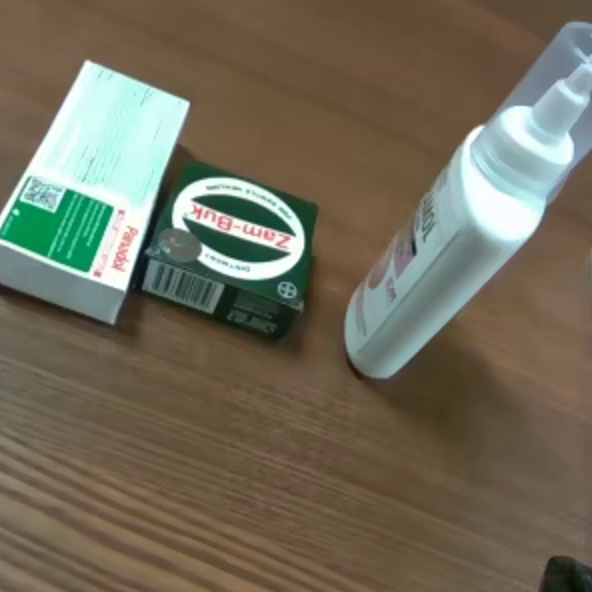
(1) Would a gripper starting at the right edge of the image have more or less risk of hitting the white spray bottle at (487, 201) than one at the left edge?
Solution: more
(2) Going by the picture, should the white-and-green box at (69, 233) be shifted left or right to make it less off-centre?
Solution: right
